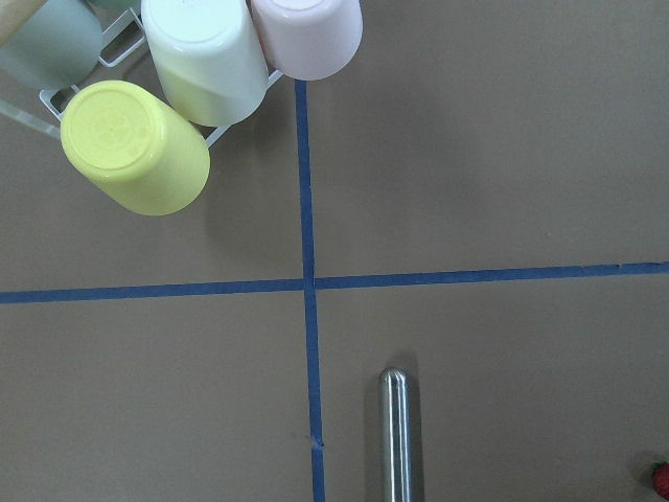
**Question:** How far from the camera would you say point <360, 99> is? Answer in a sentence.
**Answer:** The distance from the camera to point <360, 99> comes out to 16.5 inches.

**Question:** Is it more than 32 inches from the camera to point <650, 407>? Yes or no?
**Answer:** no

**Question:** distance camera point <666, 54>
Answer in a sentence.
**Answer:** The distance from the camera to point <666, 54> is 16.5 inches.

**Question:** Please determine how far apart point <650, 407> and point <360, 99> are. Answer in a sentence.
**Answer:** Point <650, 407> and point <360, 99> sit about 14.2 inches from each other.

**Question:** Compute the depth of point <197, 394> in camera coordinates. Answer in a sentence.
**Answer:** From the lens, point <197, 394> is about 16.3 inches away.

**Question:** 30 inches: is point <375, 226> farther than that from the camera? Yes or no?
**Answer:** no

